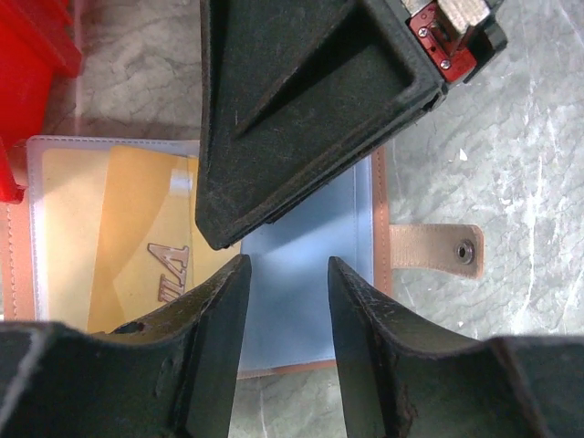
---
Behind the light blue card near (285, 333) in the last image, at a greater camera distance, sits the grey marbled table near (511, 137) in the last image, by 3 cm.
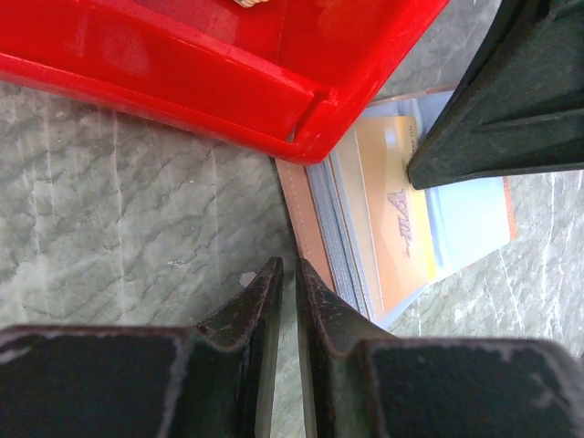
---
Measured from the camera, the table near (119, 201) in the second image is 12 cm away.
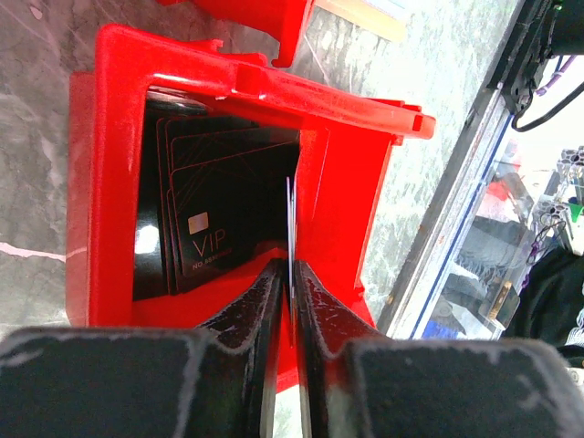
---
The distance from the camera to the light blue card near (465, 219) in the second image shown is 20 cm.
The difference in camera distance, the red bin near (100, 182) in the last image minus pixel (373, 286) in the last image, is -26 cm.
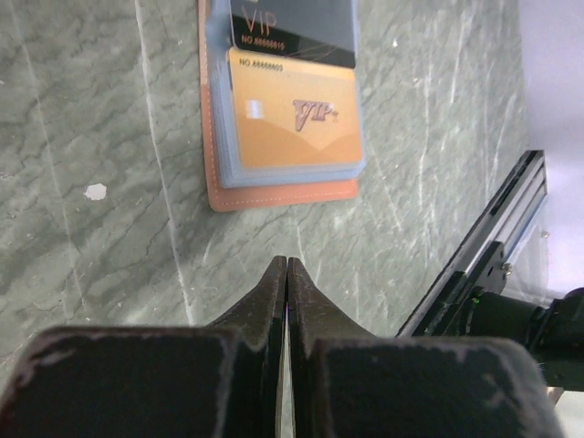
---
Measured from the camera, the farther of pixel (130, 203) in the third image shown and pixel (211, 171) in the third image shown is pixel (211, 171) in the third image shown.
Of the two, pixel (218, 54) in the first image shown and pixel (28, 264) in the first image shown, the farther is pixel (28, 264) in the first image shown.
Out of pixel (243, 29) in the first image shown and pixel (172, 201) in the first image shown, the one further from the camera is pixel (172, 201) in the first image shown.
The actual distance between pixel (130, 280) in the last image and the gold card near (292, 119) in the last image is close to 11 cm.
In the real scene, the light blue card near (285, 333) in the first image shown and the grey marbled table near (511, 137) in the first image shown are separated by 16 cm, point to point.
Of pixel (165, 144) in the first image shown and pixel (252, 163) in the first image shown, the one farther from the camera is pixel (165, 144) in the first image shown.
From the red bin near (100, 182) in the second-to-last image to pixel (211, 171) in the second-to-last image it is 9 cm.
